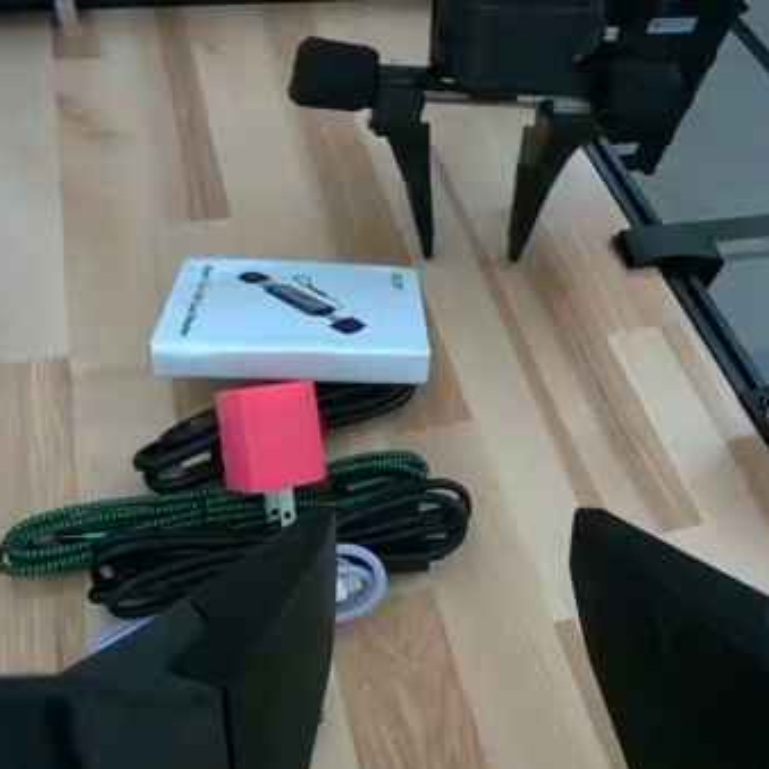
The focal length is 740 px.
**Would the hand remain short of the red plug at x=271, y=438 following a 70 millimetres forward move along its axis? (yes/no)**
Yes

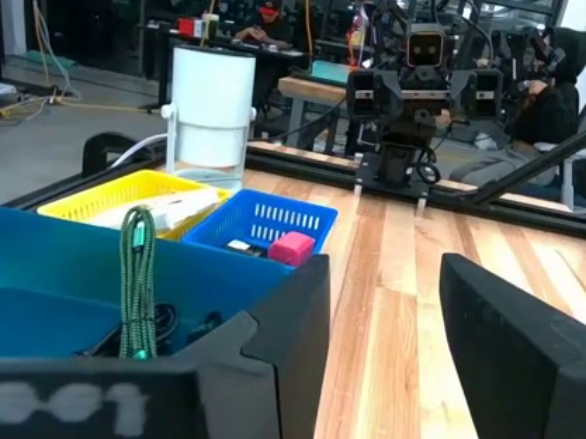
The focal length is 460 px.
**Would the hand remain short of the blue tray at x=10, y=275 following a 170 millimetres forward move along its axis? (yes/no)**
Yes

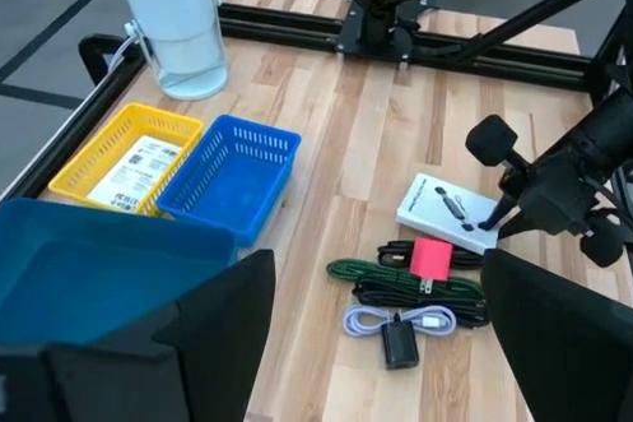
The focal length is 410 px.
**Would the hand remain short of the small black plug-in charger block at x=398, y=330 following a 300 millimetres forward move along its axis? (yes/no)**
No

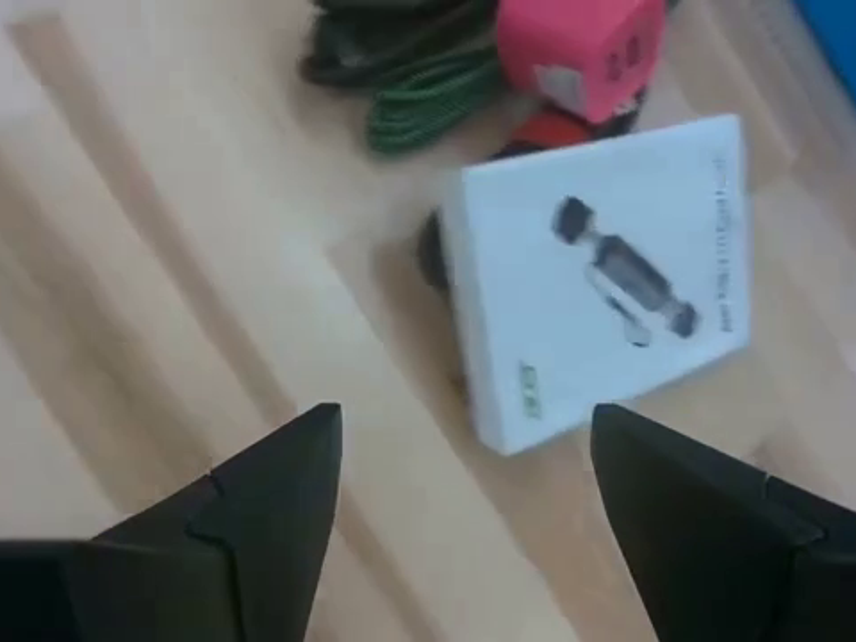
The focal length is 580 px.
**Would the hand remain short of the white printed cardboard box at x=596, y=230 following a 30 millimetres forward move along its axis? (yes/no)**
Yes

